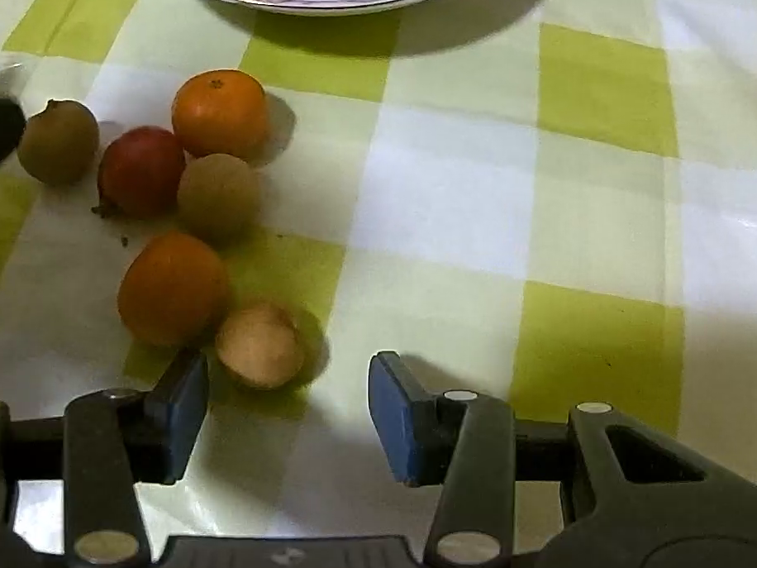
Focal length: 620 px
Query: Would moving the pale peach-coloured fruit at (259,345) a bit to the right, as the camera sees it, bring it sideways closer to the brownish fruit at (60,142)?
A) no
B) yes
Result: A)
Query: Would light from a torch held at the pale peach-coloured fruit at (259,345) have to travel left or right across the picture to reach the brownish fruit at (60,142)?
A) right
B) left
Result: B)
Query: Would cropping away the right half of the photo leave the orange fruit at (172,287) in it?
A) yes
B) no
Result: A)
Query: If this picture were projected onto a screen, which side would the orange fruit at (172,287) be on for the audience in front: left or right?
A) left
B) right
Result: A)
